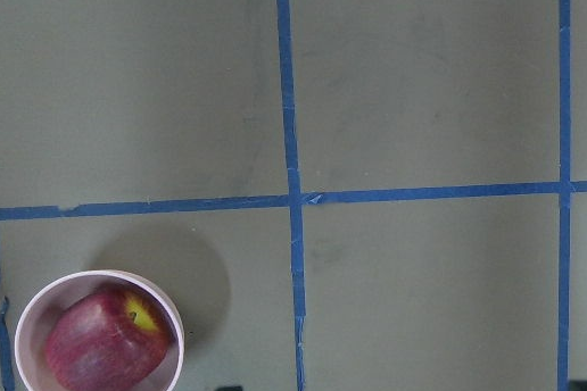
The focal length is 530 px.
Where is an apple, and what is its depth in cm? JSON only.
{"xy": [112, 338], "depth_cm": 36.9}
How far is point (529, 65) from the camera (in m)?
0.45
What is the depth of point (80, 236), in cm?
42.8
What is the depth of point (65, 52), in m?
0.41
